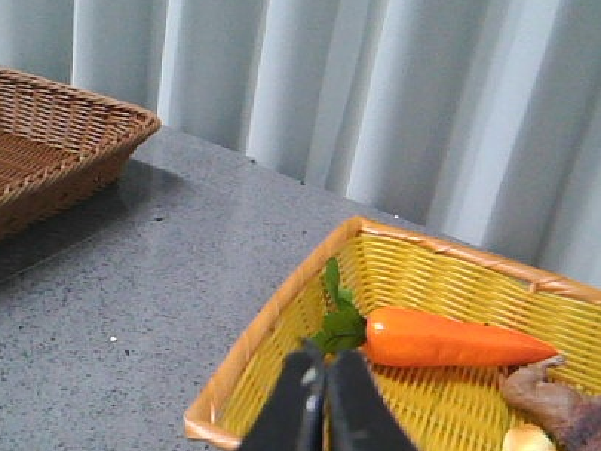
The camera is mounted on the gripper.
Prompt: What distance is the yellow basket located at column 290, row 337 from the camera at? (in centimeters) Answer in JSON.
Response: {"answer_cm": 46.1}

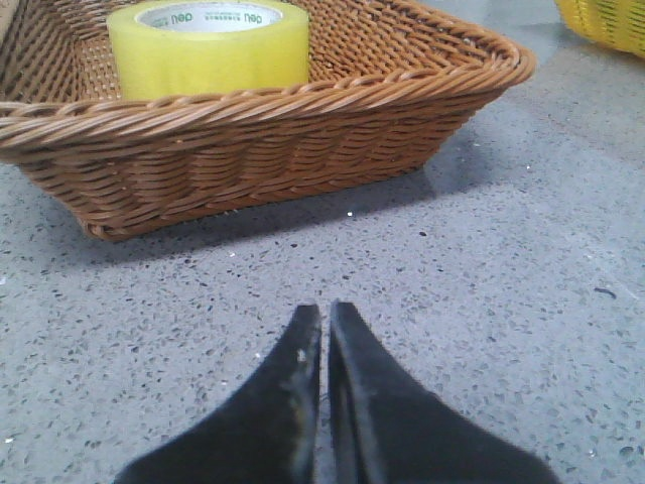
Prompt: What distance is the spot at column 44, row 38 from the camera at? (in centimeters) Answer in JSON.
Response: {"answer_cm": 31.4}

